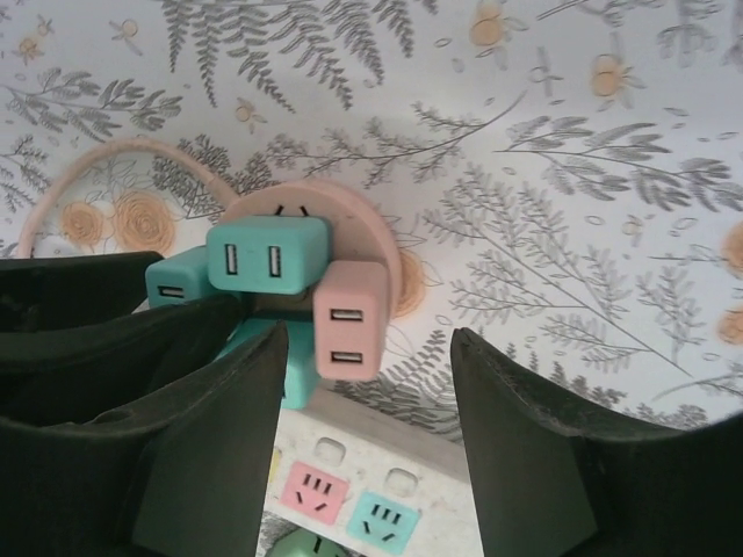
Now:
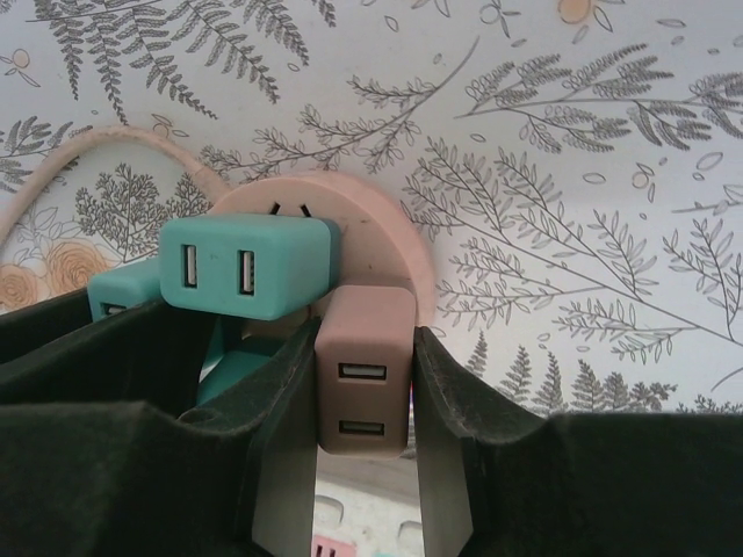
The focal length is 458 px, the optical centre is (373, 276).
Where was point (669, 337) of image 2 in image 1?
[628, 354]
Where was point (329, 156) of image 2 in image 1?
[384, 162]
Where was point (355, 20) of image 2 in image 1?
[428, 56]
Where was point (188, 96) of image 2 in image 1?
[273, 90]
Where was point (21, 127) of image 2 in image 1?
[117, 86]
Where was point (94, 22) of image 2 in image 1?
[202, 11]
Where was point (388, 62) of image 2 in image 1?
[448, 95]
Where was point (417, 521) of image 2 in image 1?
[406, 470]
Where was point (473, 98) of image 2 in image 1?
[511, 138]
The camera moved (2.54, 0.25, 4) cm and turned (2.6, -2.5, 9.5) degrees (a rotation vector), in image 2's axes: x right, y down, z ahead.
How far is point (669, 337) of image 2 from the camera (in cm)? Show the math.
Same point in image 1: (628, 354)
Lens distortion: small
Corrected for the turn = (628, 354) rotated by (-2.6, 2.5, -9.5) degrees = (668, 331)
Parallax in y = 331 - 337 = -6 px, too small to triangulate
Estimated depth ≈ 18.6 cm
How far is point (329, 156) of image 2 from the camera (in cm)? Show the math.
Same point in image 1: (384, 162)
Lens distortion: small
Corrected for the turn = (384, 162) rotated by (-2.6, 2.5, -9.5) degrees = (387, 182)
Parallax in x = 387 - 329 = 58 px
Pixels from centre = 387 - 373 = 14 px
Depth = (focal length * move right - pixels from centre * move ahead) / parallax = (458 * 2.54 - 14 * 4) / 58 = (1163.32 - 56) / 58 = 1107.32 / 58 = 19.1 cm
